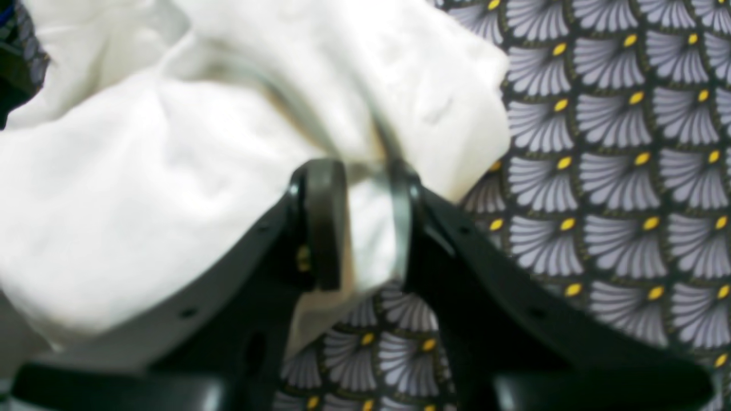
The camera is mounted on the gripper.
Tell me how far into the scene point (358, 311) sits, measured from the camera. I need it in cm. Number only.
14.7
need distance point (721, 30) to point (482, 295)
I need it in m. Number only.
0.165
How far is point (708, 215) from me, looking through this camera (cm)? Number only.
11.8
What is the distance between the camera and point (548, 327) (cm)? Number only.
5.3
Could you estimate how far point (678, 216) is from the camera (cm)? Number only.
12.1
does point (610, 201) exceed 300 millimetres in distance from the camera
no
